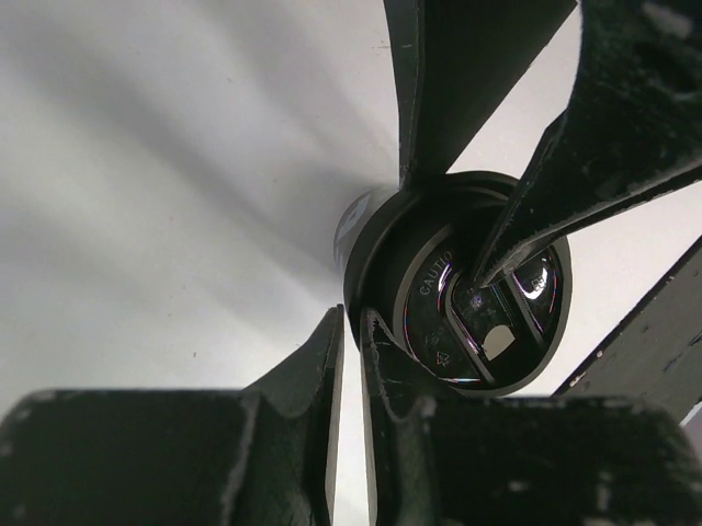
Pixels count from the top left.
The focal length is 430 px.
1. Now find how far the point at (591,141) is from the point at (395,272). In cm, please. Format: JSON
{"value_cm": 7.5}
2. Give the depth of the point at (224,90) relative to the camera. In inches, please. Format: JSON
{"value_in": 7.9}
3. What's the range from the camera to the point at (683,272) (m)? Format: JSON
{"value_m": 0.316}
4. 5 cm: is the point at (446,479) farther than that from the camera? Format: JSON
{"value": false}
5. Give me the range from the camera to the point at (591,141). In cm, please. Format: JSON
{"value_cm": 7.0}
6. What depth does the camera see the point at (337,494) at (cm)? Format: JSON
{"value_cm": 28.0}
